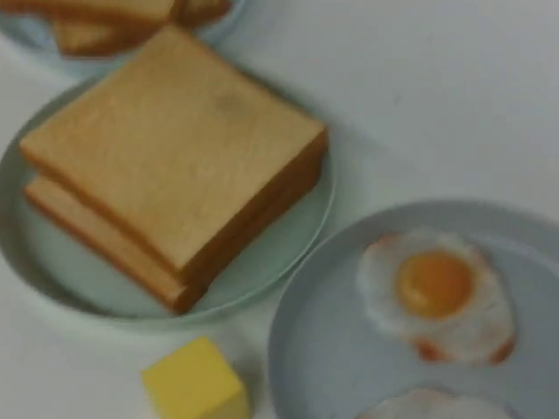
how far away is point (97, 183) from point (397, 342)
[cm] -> 17.7
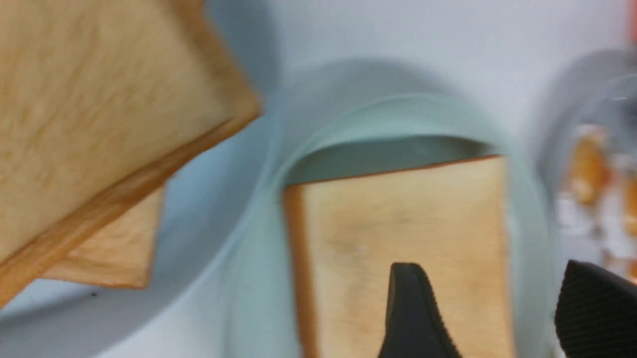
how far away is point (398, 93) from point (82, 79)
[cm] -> 15.4
